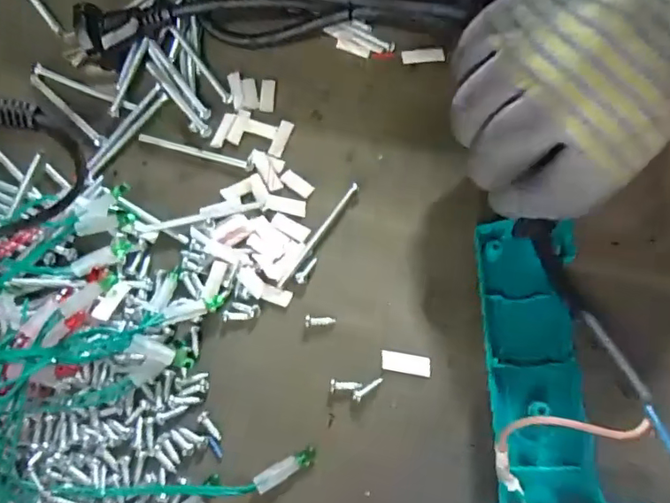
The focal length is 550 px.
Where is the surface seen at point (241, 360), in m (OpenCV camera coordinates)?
(-0.040, 0.047, 0.239)

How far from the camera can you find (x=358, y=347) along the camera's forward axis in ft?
0.78

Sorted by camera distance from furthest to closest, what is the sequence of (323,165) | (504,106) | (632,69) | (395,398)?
(323,165) > (395,398) > (504,106) > (632,69)

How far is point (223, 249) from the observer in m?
0.25

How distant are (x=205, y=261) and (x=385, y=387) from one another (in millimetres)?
98

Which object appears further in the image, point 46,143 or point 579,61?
point 46,143

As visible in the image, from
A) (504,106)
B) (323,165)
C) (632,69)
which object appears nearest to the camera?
(632,69)

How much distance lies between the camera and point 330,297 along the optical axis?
24.5 centimetres

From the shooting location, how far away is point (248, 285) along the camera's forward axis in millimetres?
247

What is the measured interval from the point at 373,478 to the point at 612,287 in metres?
0.13

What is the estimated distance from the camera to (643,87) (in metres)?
0.18

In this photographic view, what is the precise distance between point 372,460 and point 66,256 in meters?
0.17

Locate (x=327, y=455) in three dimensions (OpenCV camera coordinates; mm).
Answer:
(-3, 82, 223)

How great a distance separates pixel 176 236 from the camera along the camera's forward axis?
25.9 cm

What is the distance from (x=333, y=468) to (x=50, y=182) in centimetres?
19.0

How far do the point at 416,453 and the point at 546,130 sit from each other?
0.13 metres

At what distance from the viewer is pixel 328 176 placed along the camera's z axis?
0.891ft

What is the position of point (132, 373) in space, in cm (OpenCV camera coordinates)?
(-8.5, 5.1, 23.3)

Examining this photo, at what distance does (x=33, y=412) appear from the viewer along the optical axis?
22.0 cm

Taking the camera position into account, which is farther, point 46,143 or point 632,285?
point 46,143

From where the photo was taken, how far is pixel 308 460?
0.22 metres

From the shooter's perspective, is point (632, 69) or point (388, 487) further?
point (388, 487)

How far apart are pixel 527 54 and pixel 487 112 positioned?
24 mm
